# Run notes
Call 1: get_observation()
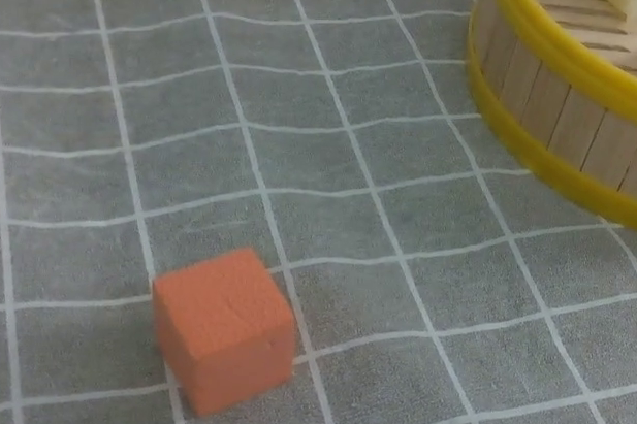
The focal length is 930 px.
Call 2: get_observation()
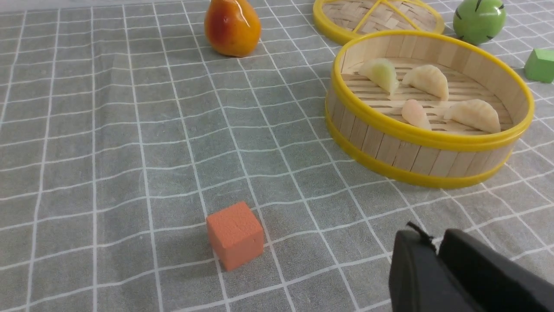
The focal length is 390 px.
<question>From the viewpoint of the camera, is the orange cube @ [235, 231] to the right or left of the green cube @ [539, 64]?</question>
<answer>left</answer>
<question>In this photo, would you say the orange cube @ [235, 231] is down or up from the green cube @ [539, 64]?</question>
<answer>down</answer>
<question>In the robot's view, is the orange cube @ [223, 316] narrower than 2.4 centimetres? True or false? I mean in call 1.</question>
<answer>false</answer>
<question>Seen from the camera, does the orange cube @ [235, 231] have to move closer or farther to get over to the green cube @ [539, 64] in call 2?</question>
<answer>farther</answer>
